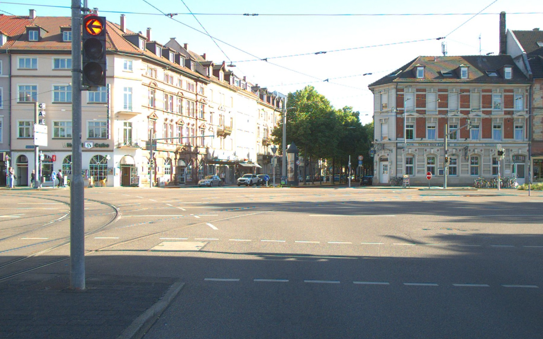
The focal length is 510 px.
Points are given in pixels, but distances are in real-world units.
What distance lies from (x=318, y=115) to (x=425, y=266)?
62350 mm

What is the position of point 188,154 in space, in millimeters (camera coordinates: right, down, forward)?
(-11468, -1927, 71402)

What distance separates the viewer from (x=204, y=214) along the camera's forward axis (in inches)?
659

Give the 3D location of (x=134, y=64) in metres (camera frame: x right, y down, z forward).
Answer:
(-15.60, -11.36, 58.90)

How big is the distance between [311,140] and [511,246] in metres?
59.9

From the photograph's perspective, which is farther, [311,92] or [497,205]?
[311,92]

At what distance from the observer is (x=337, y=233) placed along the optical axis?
12.1 m

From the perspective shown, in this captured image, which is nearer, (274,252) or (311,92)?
(274,252)

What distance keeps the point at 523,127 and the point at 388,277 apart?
5731 cm

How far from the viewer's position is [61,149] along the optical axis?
57.9 m

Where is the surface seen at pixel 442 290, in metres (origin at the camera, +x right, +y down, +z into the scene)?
(2.24, 1.51, 6.63)

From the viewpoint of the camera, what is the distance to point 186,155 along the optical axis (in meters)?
70.3

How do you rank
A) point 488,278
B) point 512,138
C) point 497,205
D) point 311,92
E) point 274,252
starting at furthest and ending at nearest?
point 311,92
point 512,138
point 497,205
point 274,252
point 488,278

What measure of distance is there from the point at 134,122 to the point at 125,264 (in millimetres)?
53190

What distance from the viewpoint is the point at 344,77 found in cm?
2319

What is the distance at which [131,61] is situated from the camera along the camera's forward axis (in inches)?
2315

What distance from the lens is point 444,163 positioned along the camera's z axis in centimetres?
5230

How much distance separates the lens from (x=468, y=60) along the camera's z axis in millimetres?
61369

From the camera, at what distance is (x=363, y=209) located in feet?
62.8

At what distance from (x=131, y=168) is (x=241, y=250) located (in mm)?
52363

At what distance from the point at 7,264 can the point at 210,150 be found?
69987 millimetres

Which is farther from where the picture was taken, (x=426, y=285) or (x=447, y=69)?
(x=447, y=69)

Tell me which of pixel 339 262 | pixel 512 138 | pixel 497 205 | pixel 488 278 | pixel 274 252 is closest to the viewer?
pixel 488 278
